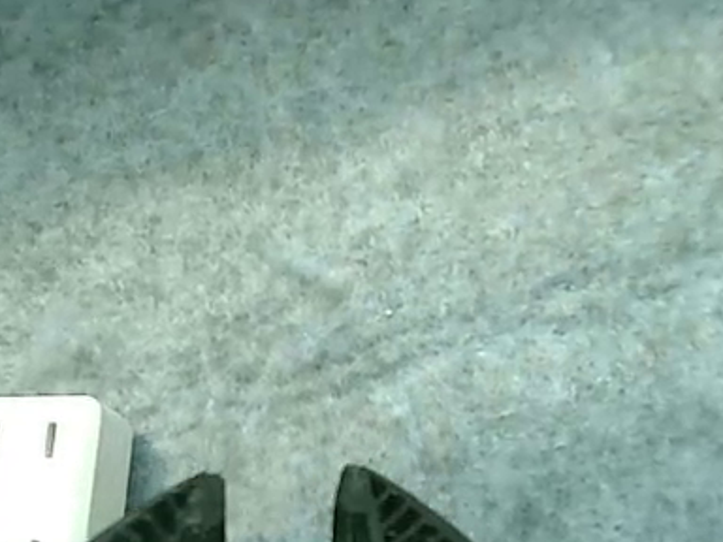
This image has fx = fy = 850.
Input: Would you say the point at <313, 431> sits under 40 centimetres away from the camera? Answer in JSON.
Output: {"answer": true}
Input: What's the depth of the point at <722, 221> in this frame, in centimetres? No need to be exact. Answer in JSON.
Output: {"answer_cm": 20}
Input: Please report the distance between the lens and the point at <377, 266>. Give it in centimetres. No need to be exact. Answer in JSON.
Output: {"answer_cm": 19}
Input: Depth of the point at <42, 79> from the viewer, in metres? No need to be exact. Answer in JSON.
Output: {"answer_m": 0.21}
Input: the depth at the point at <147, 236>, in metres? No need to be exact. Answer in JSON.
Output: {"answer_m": 0.20}
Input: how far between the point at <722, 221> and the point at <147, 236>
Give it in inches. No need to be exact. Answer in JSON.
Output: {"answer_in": 5}
